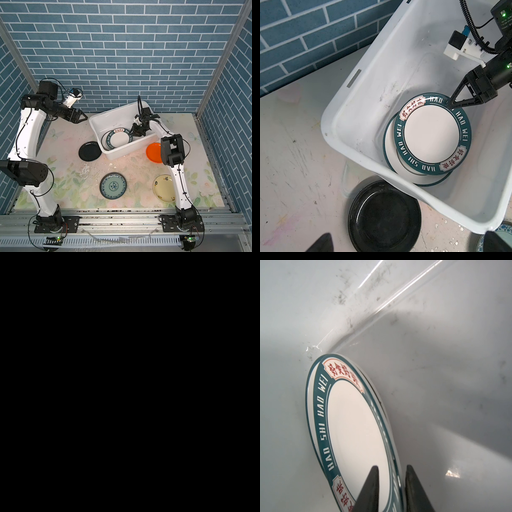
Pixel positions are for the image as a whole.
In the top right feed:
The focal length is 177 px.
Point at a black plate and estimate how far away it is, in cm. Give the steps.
Location: (383, 221)
Opposite edges: (351, 206), (415, 243)
Span in the image = sqrt((415 - 351)^2 + (243 - 206)^2) = 74 px
Physical span: about 15.0 cm
Depth = focal length * physical span / span in the image = 177 * 15.0 / 74 = 35.9 cm
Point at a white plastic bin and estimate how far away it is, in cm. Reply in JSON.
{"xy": [352, 82], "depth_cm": 28.8}
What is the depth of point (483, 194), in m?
0.32
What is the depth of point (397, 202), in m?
0.38
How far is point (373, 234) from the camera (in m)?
0.36
